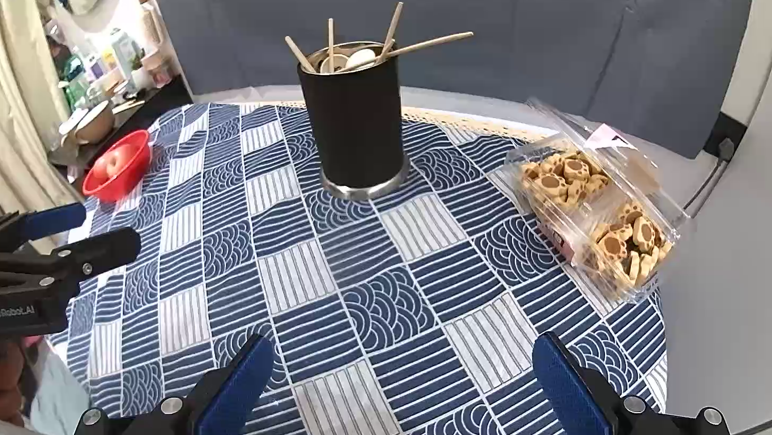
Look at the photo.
If the robot shifts sideways to the camera's right, does it go toward or away from the bowl at (120, 185)? Format: JSON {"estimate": "away from"}
If x were measured leftward from the right edge, which of the bowl at (120, 185) and the image centre would have the higher x, the object or the centre? Format: JSON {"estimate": "the object"}
